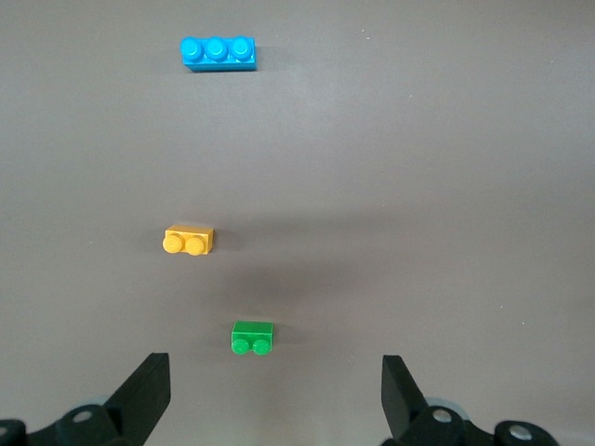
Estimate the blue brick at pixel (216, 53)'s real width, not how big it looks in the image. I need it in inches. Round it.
Approximately 2 in.
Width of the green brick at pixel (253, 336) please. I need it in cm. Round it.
Approximately 6 cm.
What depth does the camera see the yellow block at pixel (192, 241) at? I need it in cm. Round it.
Approximately 52 cm.
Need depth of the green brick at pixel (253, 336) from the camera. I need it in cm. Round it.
Approximately 56 cm.
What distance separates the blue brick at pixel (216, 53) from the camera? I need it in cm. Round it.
Approximately 46 cm.
